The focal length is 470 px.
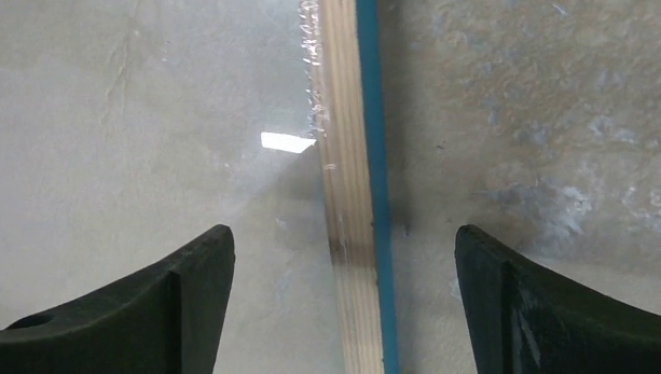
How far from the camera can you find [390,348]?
0.173 m

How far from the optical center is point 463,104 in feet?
0.439

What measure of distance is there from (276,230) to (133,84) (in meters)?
0.072

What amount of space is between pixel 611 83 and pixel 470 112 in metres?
0.037

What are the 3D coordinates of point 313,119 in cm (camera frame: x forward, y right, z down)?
(15.0, -0.5, -2.2)

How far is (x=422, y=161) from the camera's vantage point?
145mm

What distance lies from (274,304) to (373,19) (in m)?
0.117

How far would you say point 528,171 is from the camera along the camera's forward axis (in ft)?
0.448

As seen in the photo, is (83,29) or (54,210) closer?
(83,29)

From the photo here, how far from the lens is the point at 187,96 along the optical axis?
6.34 inches

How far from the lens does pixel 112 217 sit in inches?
7.75

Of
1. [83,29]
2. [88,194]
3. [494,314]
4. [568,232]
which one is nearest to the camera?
[494,314]

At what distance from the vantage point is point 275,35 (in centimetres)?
14.3

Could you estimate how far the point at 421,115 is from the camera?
139 mm

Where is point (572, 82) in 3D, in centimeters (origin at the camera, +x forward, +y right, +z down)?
(12.3, 6.5, -2.8)

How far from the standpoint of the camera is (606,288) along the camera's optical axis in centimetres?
14.5

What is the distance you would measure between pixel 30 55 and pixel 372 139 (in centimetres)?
13.2

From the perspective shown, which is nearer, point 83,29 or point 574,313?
point 574,313

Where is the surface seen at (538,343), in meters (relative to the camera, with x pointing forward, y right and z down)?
(0.084, 0.038, 0.029)

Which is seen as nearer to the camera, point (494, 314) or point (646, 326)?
point (646, 326)

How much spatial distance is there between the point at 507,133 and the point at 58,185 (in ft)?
0.582

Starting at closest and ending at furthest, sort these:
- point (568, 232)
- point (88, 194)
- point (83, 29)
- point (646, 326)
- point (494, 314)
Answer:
point (646, 326) → point (494, 314) → point (568, 232) → point (83, 29) → point (88, 194)

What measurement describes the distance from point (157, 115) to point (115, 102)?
0.057 feet
